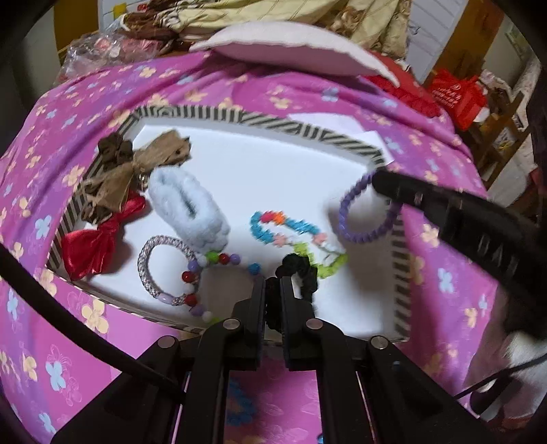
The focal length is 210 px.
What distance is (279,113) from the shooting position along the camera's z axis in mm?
288

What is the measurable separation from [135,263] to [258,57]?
39.7 cm

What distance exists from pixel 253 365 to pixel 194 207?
11.2 cm

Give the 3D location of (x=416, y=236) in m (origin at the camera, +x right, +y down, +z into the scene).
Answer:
(0.190, 0.010, 0.234)

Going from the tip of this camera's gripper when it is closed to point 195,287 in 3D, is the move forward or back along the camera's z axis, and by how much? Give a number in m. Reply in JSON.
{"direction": "forward", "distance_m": 0.025}

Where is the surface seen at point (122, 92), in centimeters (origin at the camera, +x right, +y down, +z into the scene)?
(-30.4, -27.6, 27.0)

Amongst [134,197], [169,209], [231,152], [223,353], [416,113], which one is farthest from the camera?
[416,113]

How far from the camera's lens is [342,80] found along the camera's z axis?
1.257ft

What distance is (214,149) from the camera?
0.23 metres

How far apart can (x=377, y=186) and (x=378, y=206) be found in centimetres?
11.7

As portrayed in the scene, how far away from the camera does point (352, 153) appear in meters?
0.25

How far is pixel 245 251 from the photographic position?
18.3cm

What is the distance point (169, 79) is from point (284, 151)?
283 millimetres

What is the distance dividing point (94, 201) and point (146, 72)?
0.40m

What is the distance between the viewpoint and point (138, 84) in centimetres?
28.7

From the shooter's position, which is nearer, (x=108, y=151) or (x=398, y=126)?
(x=108, y=151)

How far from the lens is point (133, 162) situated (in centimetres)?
16.3

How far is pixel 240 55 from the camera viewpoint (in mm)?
294

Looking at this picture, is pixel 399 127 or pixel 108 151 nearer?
pixel 108 151

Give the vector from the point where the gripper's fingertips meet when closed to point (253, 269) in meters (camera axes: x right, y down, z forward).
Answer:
(-0.017, -0.002, 0.041)

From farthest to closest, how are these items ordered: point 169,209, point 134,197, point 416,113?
point 416,113 → point 134,197 → point 169,209

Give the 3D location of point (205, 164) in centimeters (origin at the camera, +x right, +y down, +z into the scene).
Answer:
(-7.6, -7.3, 21.7)

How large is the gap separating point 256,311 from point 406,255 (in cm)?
15.6

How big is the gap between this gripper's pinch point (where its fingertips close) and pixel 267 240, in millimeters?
63

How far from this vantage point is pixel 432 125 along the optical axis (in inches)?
14.46

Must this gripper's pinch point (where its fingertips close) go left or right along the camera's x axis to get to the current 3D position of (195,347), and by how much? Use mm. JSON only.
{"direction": "left", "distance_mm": 31}

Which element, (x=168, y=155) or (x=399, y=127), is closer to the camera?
(x=168, y=155)
